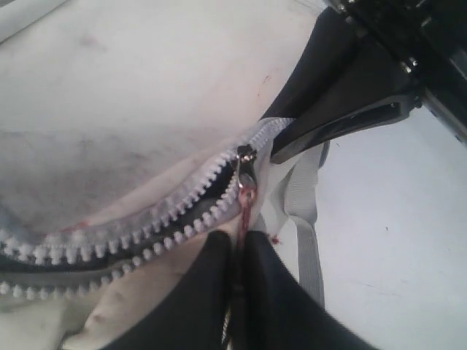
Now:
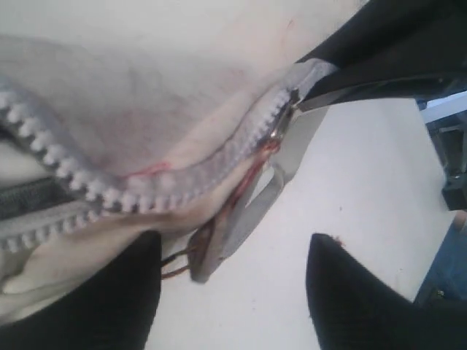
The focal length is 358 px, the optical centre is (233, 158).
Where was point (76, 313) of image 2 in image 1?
on the gripper
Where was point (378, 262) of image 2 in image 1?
[445, 280]
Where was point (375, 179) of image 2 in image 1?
[420, 195]
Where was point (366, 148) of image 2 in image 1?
[402, 165]
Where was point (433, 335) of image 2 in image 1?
on the gripper
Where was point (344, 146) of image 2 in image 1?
[376, 169]
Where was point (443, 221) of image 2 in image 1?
out of view
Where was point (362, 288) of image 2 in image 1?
on the gripper
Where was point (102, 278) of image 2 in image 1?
on the gripper
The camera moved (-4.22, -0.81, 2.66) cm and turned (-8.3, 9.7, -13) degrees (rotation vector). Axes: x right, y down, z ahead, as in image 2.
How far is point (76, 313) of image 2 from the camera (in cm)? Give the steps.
Match in image 1: it moves with the camera, so can't triangulate
Depth ~ 7.0 cm
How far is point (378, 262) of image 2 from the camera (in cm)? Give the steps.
Match in image 1: (445, 280)
Lens distortion: small
Corrected for the turn = (445, 280) rotated by (8.3, -9.7, 13) degrees = (341, 251)
Parallax in x = 341 - 378 = -37 px
Pixels from centre = 341 - 233 = 108 px
Depth = (focal length * move right - pixels from centre * move ahead) / parallax = (358 * (-4.22) - 108 * 2.66) / (-37) = (-1510.76 - 287.28) / (-37) = -1798.04 / (-37) = 48.6 cm
